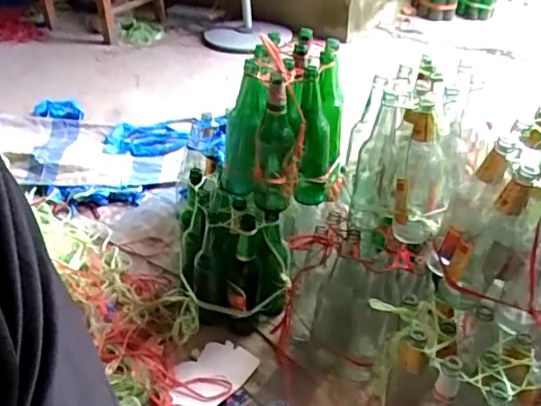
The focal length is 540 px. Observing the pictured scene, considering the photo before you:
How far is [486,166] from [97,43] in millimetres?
2083

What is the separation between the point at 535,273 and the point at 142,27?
7.127 ft

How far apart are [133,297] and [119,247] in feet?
0.575

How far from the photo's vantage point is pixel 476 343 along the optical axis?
2.976ft

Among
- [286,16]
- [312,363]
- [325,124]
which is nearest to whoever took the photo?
[325,124]

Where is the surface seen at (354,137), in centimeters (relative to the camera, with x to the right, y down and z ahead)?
(15.8, -12.5, 101.3)

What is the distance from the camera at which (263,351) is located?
41.65 inches

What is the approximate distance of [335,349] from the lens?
3.424 feet

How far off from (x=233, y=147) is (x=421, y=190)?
0.360 metres

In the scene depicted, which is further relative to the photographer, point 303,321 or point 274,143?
point 303,321

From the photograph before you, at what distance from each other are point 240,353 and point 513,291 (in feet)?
1.699

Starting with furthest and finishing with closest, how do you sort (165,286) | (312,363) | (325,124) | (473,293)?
(165,286) → (312,363) → (325,124) → (473,293)

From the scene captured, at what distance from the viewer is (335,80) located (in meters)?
1.025

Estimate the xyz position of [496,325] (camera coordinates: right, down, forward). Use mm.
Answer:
(351, 190, 820)

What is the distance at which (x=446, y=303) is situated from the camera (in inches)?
32.85

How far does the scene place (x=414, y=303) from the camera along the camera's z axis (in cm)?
81.7

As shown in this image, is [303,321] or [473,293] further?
[303,321]

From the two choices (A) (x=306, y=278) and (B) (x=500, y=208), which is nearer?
(B) (x=500, y=208)

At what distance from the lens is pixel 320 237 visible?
97.3 cm

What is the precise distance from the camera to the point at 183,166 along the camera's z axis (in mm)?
1267

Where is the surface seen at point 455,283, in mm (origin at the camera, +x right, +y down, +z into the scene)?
(281, 123, 806)

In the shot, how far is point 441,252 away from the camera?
0.831 metres

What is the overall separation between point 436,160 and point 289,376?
498 mm
